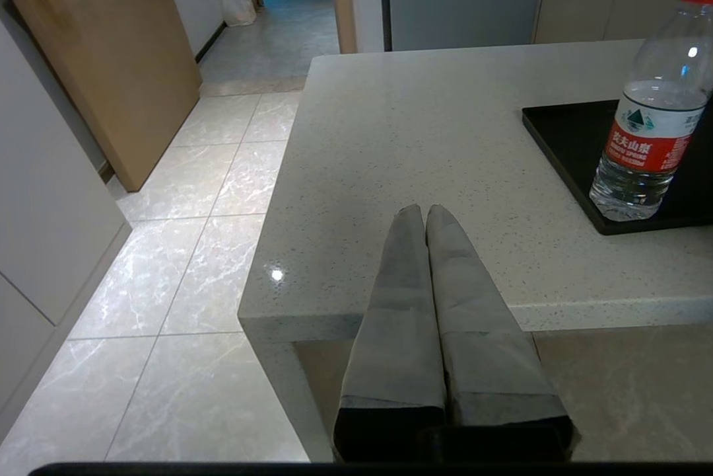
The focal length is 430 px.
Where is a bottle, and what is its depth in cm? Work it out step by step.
Pixel: (678, 61)
Edges: (623, 92), (698, 120)
Apparent size = √((698 - 623)² + (120 - 92)²) = 80 px
True size ≈ 6.6 cm
Depth = focal length · true size / apparent size = 430 · 6.6 / 80 = 35.5 cm
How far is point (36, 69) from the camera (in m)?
1.590
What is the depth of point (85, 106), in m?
1.747
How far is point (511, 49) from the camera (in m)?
0.824
